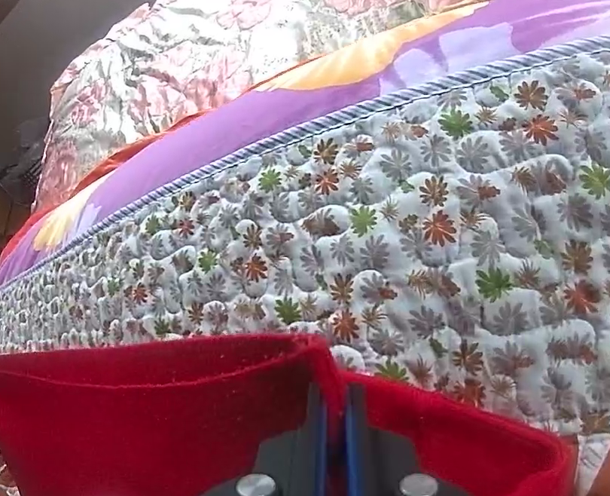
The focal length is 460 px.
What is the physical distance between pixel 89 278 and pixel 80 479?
7.20 inches

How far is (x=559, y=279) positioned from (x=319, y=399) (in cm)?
10.9

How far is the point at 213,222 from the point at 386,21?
0.54 metres

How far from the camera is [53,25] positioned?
1683mm

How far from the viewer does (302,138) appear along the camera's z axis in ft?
0.78

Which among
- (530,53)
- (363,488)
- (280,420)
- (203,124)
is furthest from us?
(203,124)

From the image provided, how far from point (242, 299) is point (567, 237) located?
6.40 inches

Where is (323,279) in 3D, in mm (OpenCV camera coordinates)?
(9, 15, 215)

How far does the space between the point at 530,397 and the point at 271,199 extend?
0.16 m

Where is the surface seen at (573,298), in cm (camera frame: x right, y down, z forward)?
(10.3, 1.8, 15.6)

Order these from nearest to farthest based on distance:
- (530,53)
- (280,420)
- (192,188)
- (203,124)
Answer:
(280,420) → (530,53) → (192,188) → (203,124)

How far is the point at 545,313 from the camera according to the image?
0.526ft

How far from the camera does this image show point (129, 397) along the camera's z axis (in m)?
0.17

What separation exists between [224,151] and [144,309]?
0.11 meters

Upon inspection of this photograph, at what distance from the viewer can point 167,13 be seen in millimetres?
1054

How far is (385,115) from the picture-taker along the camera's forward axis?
0.681 feet

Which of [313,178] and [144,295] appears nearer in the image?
[313,178]

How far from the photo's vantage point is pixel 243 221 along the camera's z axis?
0.815 ft

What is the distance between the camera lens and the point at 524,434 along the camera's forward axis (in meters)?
0.16

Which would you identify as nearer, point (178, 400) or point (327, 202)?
point (178, 400)

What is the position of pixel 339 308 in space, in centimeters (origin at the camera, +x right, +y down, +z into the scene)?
(1.5, 2.7, 20.6)

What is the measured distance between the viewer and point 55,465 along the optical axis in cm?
21.3

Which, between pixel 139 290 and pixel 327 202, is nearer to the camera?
pixel 327 202
